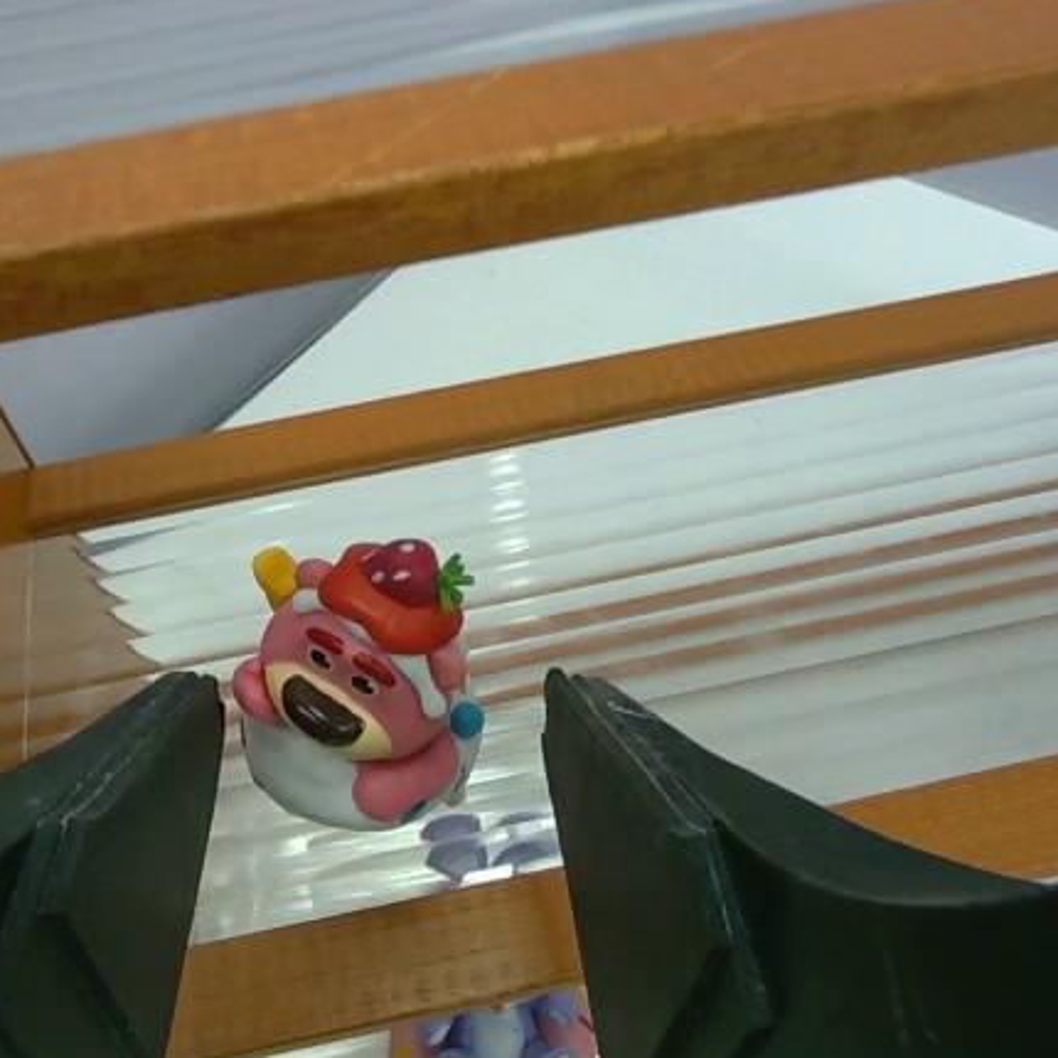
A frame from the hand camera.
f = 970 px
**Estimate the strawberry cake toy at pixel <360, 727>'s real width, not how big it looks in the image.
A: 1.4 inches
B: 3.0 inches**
A

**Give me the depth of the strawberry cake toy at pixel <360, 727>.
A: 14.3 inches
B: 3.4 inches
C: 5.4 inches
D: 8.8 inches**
C

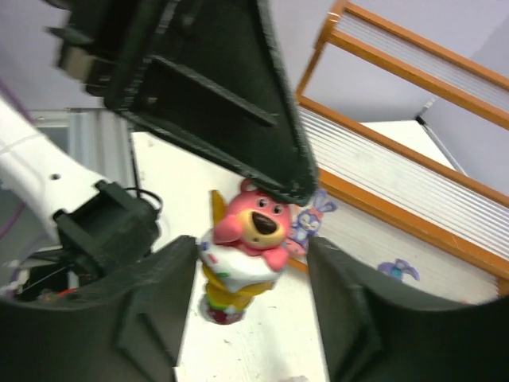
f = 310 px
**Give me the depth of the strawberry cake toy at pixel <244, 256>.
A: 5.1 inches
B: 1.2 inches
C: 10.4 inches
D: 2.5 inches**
A

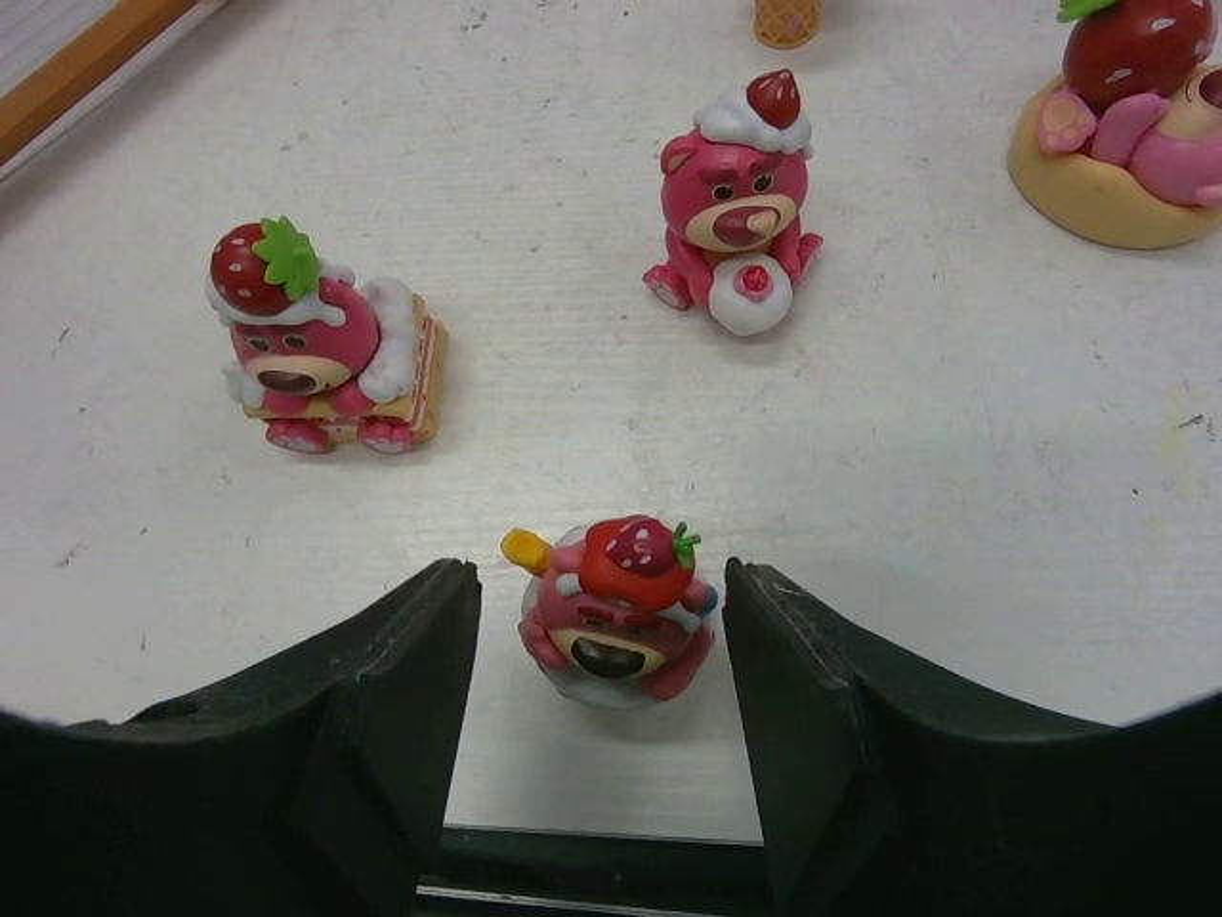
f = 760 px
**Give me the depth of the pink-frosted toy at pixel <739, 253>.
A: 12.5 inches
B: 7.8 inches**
B

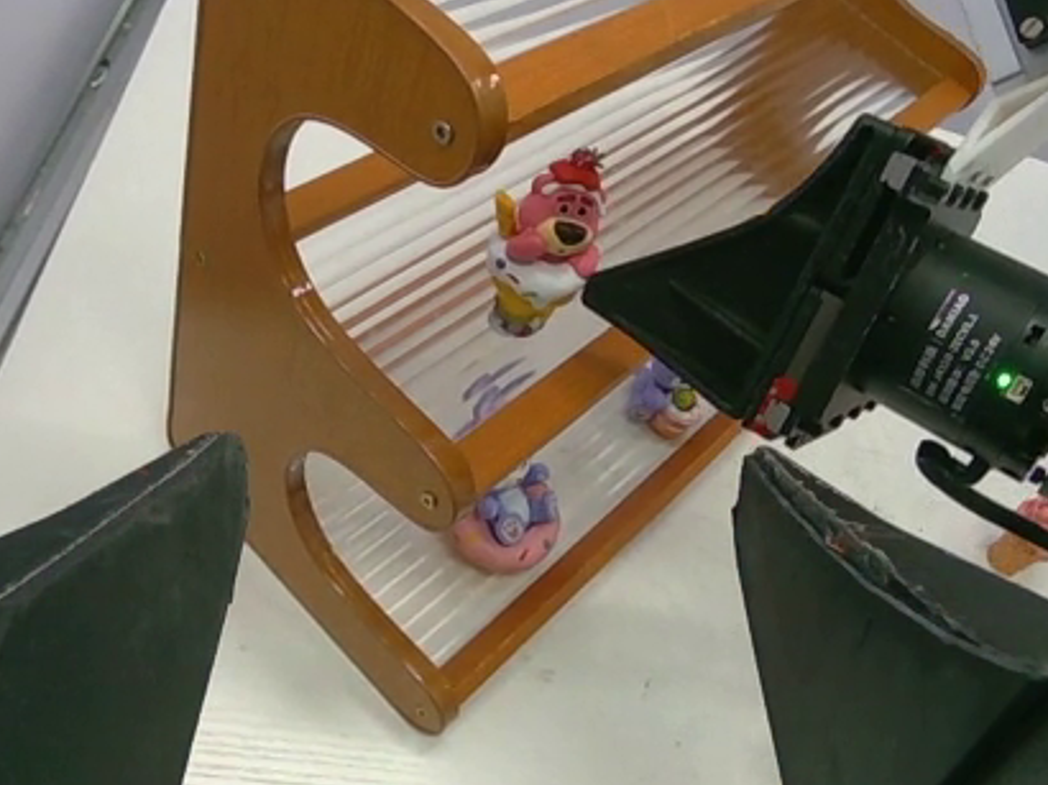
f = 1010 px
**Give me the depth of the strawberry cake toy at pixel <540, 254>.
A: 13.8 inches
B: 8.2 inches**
A

